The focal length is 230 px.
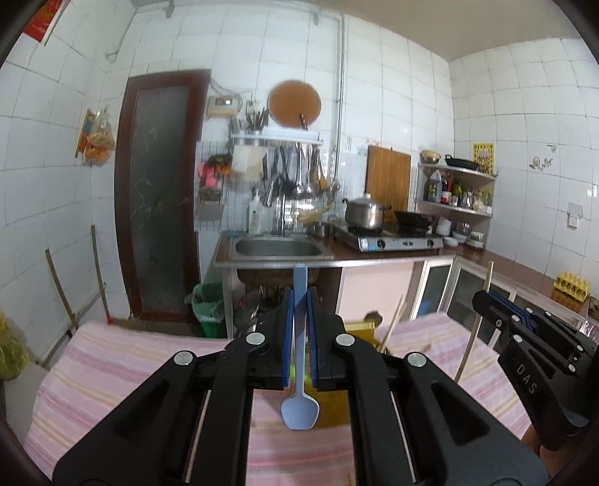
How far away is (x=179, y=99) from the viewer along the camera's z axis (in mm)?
1206

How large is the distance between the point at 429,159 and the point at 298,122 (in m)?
1.156

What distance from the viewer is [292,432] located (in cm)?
26.7

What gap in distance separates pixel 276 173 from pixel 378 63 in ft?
4.416

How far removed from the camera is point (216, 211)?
4.765 ft

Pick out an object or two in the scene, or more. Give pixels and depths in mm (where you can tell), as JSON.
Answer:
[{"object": "green-lined bin", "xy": [210, 307], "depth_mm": 1214}, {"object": "pink striped cloth", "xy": [112, 359]}, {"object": "gas stove", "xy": [389, 241], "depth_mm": 1256}, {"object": "pot", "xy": [364, 213], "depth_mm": 1289}, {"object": "dark door", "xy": [159, 202], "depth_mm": 1357}, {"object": "steel sink", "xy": [279, 249], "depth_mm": 1225}]

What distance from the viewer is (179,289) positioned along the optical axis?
1538 mm

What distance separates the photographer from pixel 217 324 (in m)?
1.231

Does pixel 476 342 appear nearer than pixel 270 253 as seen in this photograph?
Yes

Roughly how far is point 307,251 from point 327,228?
401mm

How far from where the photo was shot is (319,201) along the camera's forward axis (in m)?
1.582

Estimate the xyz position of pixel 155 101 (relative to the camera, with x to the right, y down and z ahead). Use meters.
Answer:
(-0.990, -0.940, 1.160)

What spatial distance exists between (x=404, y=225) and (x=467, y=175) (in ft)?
2.920

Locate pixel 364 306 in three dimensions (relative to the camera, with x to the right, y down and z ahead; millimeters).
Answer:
(381, 406, 1290)

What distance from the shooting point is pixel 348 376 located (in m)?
0.065

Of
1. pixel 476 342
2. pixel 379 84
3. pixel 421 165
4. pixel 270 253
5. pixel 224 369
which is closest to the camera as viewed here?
pixel 224 369

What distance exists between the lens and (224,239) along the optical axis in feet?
4.289

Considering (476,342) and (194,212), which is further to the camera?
(194,212)
